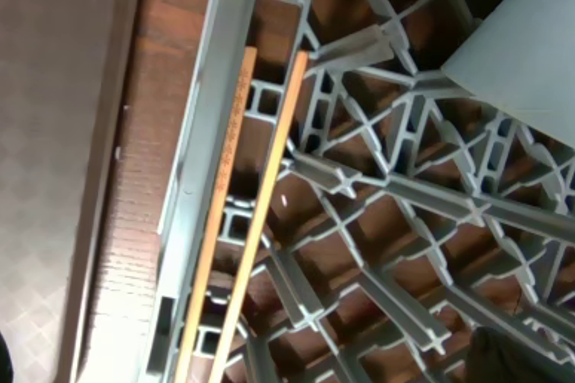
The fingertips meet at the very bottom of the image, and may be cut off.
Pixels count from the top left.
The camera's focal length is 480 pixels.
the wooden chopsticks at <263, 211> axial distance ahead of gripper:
15.2 centimetres.
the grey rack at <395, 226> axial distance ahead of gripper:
17.3 centimetres.
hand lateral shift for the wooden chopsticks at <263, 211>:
1.8 centimetres to the right.
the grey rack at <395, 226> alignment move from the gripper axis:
9.6 centimetres to the right / 6.1 centimetres down.
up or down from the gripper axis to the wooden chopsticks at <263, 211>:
Down.
